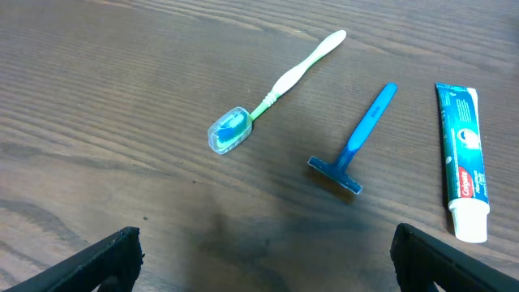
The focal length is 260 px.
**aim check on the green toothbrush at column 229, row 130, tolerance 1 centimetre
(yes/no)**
no

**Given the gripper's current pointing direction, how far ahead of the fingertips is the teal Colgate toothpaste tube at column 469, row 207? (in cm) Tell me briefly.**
Roughly 6.5 centimetres.

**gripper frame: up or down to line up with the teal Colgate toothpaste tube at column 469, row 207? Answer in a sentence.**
It's down.

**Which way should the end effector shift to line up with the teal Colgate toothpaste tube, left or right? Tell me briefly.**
From what I can see, right.

